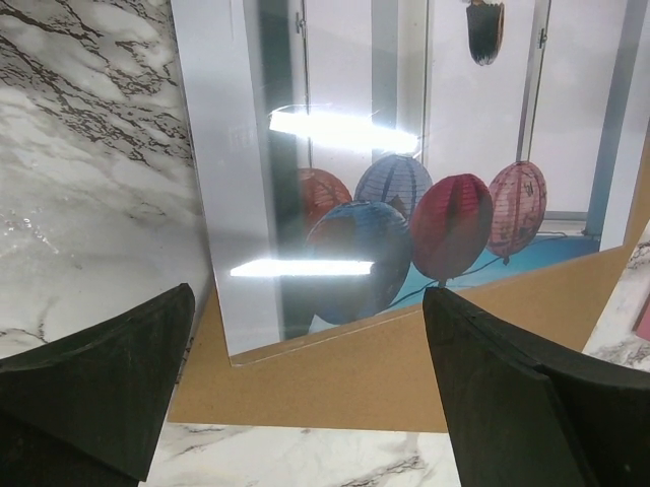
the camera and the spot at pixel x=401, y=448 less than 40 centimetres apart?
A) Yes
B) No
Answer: A)
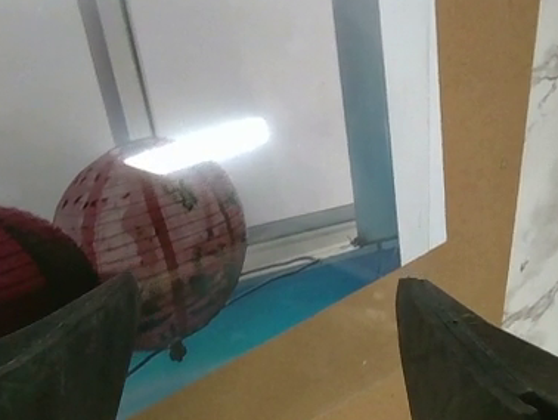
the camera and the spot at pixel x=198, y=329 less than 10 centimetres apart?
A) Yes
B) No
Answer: B)
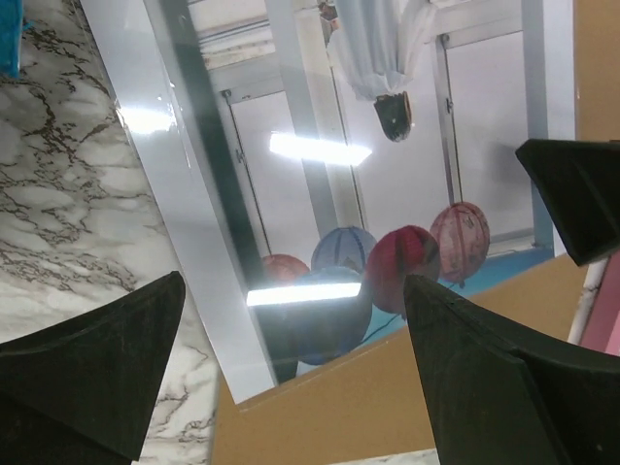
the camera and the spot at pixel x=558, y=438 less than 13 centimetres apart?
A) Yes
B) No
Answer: A)
